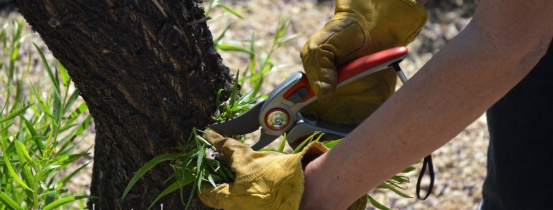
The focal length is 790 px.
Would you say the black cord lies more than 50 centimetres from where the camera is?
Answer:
yes
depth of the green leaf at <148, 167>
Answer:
78.6 centimetres
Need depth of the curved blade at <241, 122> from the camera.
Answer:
81.6 centimetres
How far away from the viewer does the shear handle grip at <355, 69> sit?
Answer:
78.9 centimetres
